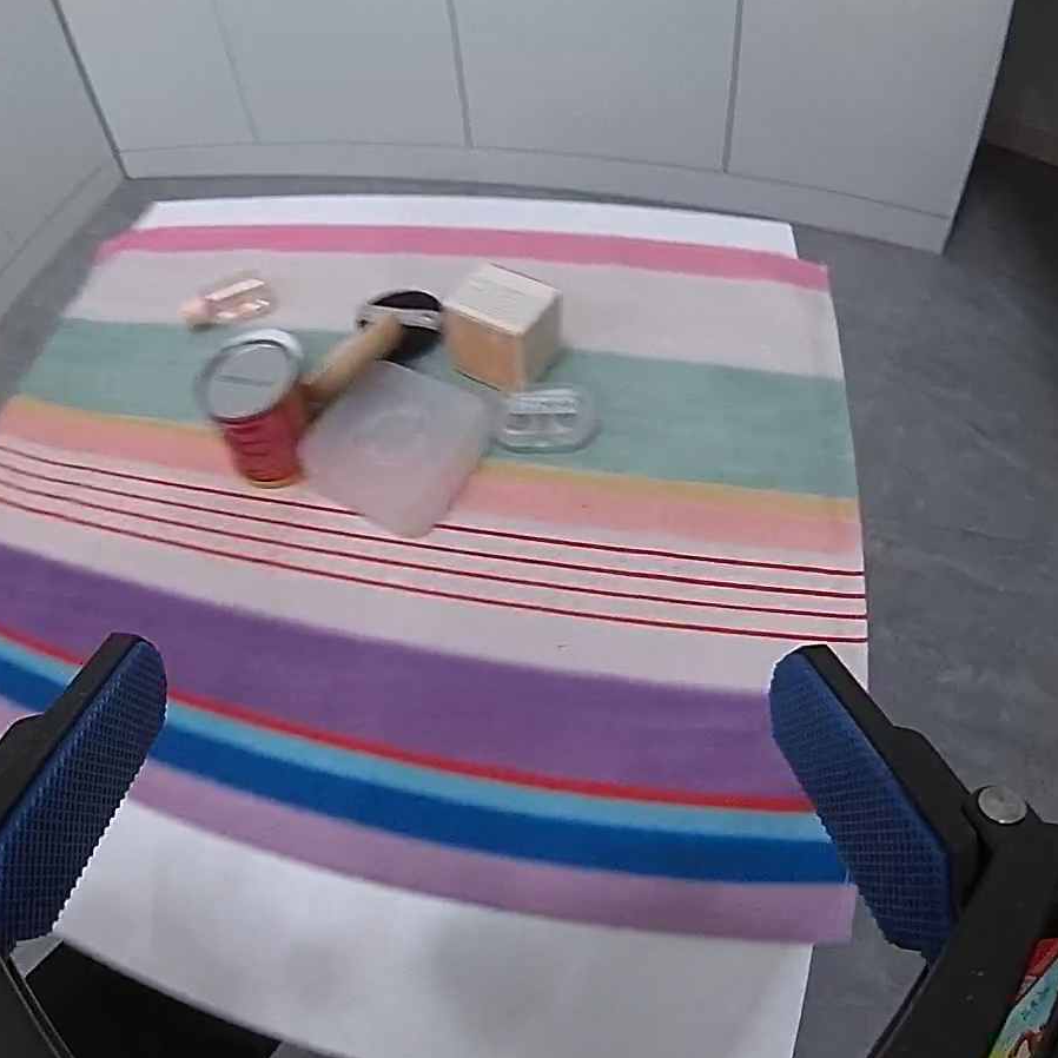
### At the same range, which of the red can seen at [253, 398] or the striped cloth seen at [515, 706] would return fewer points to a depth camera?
the red can

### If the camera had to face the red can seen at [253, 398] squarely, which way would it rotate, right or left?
left

